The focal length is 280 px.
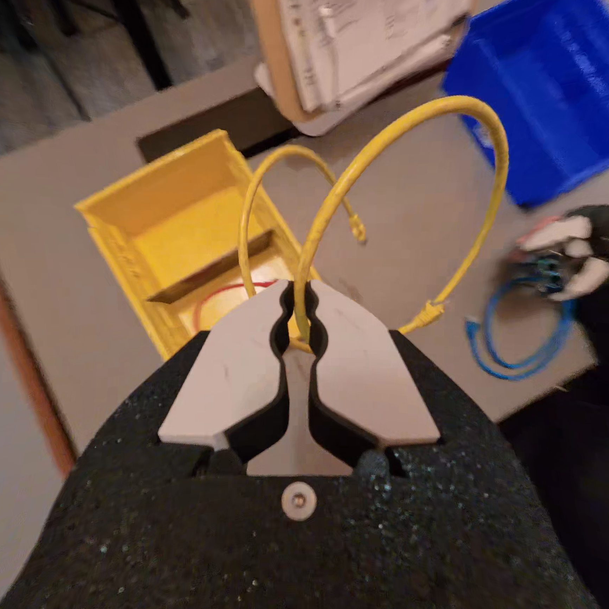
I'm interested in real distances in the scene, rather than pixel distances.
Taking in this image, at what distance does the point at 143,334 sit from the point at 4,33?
1836mm

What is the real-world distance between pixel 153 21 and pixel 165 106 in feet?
4.475

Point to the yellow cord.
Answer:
(501, 161)

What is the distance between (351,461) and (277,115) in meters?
0.568

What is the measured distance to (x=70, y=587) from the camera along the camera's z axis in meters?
0.039

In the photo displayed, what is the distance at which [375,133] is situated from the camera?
1.665 feet

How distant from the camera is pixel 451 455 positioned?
60 millimetres

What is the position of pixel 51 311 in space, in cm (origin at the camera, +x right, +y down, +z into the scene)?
(-39.5, 1.2, 43.5)

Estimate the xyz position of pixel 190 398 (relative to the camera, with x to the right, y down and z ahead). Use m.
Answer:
(-0.029, 0.024, 0.071)

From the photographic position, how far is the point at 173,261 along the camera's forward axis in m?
0.456

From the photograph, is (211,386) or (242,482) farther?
(211,386)

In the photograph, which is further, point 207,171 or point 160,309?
point 207,171

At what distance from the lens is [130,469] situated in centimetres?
5.6

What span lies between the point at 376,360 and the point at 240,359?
40mm

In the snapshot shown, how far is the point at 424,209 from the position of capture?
19.50 inches

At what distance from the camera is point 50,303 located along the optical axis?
0.436 metres

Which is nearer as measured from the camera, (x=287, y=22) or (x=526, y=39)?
(x=287, y=22)

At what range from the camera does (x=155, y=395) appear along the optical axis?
0.071m
